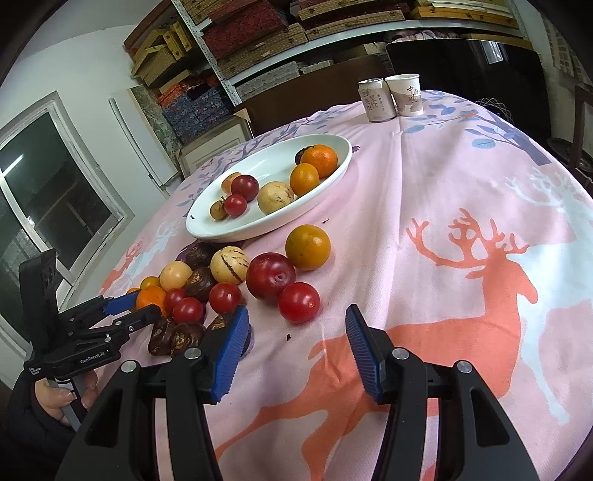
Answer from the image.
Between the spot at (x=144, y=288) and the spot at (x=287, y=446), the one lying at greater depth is the spot at (x=144, y=288).
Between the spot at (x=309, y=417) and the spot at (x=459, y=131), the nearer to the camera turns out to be the spot at (x=309, y=417).
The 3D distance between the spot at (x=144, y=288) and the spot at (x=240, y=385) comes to seventeen centimetres.
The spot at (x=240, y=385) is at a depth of fourteen centimetres.
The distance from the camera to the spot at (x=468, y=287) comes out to twelve centimetres.
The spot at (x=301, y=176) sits twenty-five centimetres from the camera.
